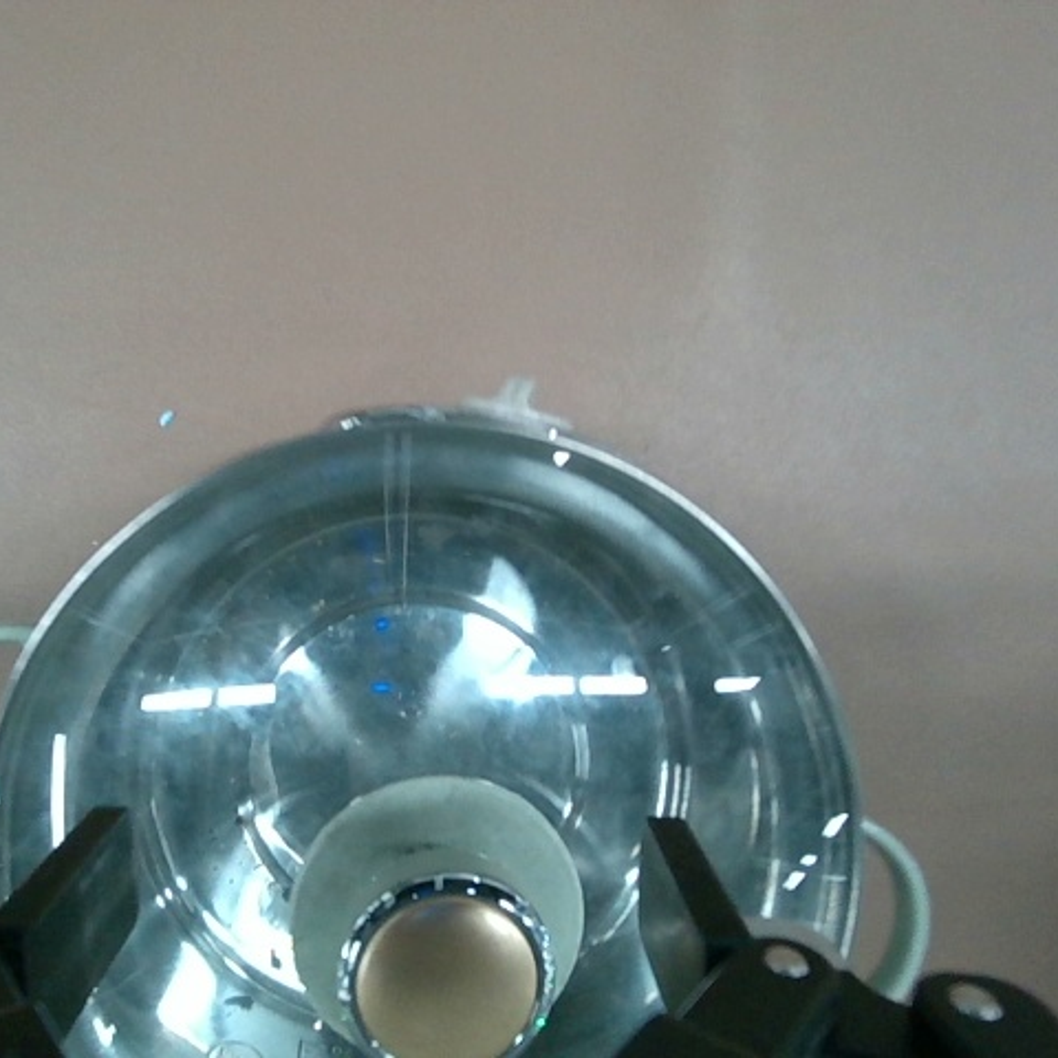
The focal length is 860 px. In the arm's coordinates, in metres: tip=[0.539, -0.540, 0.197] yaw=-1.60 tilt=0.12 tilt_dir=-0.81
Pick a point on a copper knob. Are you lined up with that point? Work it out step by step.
Copper knob: pixel (441, 975)
Going straight down, the gripper lands at: (387, 821)
Error right in the picture ≈ 0.010 m
Error up in the picture ≈ -0.026 m
Picture right, in the arm's axes = (cos(yaw), sin(yaw)) = (cos(-1.60), sin(-1.60)) = (-0.029, -1.000)
Picture up, in the arm's axes = (-sin(yaw), cos(yaw)) = (1.000, -0.029)
Move = error right · picture right + error up · picture up = 0.010 · (-0.029, -1.000) + (-0.026) · (1.000, -0.029) = (-0.026, -0.009) m
New position = tip + move = (0.539, -0.540) + (-0.026, -0.009) = (0.513, -0.549) m
Length of the move = √((-0.026)² + (-0.009)²) = 0.028 m
Lined up (within 0.02 m)? 0.028 ≥ 0.02, so no
